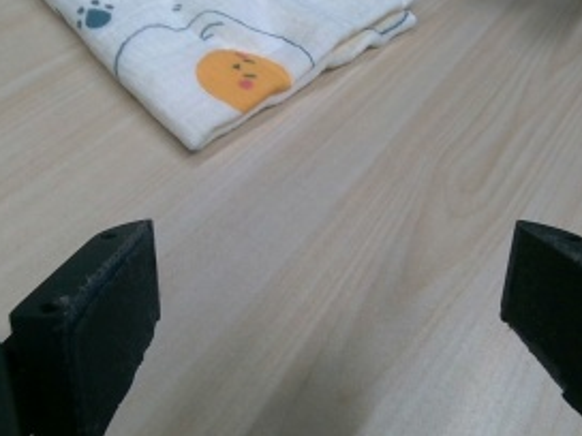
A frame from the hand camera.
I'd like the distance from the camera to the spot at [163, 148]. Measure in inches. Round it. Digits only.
7

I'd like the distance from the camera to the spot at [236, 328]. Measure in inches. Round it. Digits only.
5

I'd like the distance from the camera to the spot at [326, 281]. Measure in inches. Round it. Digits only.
6

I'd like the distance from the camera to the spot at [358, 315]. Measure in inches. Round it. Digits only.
6

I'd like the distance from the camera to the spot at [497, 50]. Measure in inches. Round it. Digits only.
9

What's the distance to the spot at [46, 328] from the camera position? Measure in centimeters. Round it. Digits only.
6

